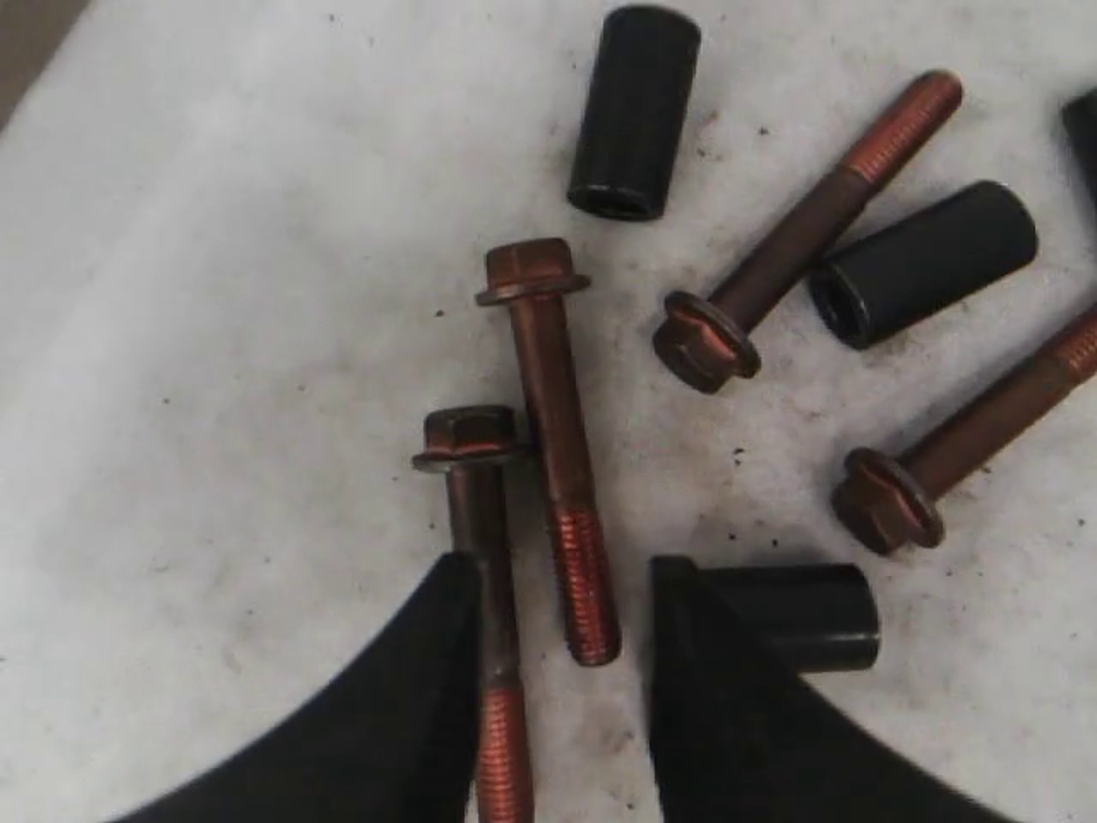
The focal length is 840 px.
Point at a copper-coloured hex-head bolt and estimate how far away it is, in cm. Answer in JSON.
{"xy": [532, 275], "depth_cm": 14.0}
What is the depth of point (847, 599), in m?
0.141
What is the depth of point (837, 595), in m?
0.141
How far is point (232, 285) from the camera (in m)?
0.152
